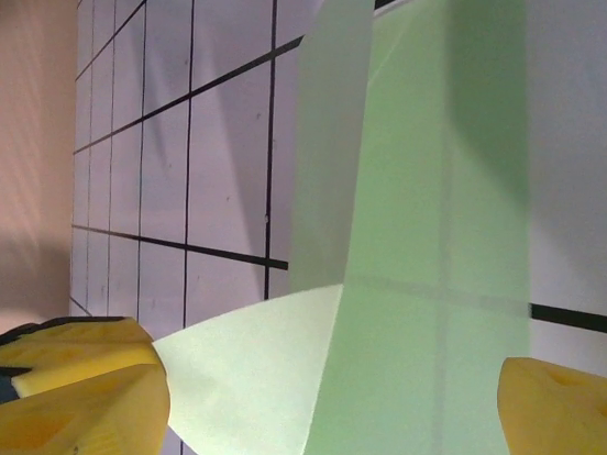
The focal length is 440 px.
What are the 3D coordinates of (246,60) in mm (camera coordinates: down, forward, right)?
(-88, 229, -30)

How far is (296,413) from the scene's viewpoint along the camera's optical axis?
0.437 feet

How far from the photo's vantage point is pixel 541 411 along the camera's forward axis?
0.243ft

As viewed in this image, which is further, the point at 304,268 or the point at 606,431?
the point at 304,268

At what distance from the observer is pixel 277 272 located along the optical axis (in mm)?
204

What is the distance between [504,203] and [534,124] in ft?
0.07

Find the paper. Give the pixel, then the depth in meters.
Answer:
(431, 286), 0.135 meters

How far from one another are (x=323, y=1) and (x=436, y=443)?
0.17m

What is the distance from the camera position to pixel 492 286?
0.389ft

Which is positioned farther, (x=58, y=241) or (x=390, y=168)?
(x=58, y=241)

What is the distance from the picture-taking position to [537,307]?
109mm

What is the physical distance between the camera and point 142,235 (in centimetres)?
36.4

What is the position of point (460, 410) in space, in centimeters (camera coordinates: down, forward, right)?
(5.4, 12.6, 4.6)

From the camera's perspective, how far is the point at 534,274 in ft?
0.36

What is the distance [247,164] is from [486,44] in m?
0.14

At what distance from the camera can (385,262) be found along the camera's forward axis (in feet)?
0.49

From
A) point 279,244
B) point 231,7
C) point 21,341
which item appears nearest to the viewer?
point 21,341

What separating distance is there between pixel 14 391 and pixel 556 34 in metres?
0.18
